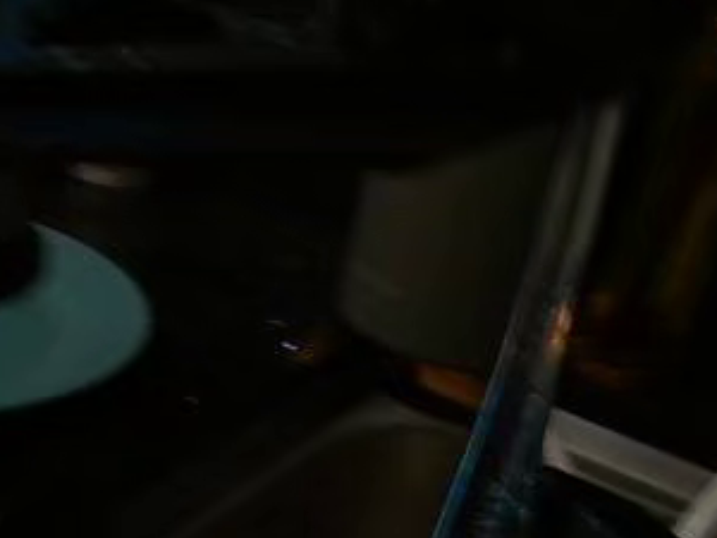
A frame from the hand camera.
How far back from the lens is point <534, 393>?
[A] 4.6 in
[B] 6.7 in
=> A
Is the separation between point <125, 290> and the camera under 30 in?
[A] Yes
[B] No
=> A
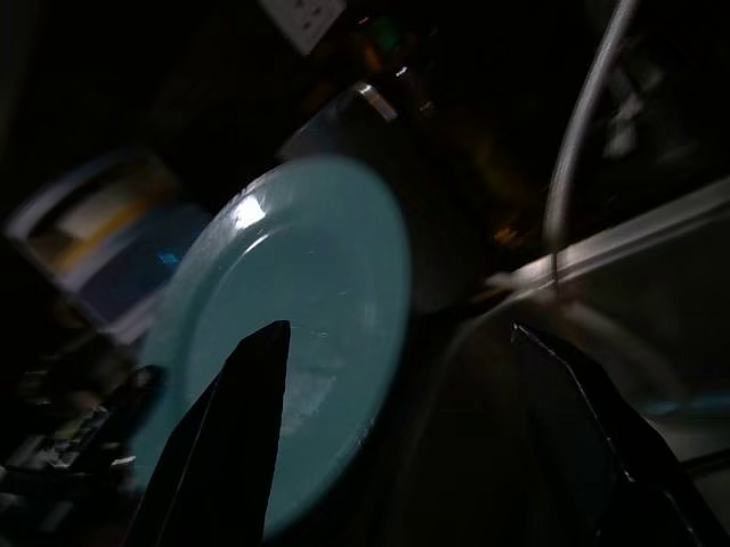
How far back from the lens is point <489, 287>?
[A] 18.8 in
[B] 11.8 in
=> A
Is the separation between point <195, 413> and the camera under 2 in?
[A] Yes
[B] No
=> B
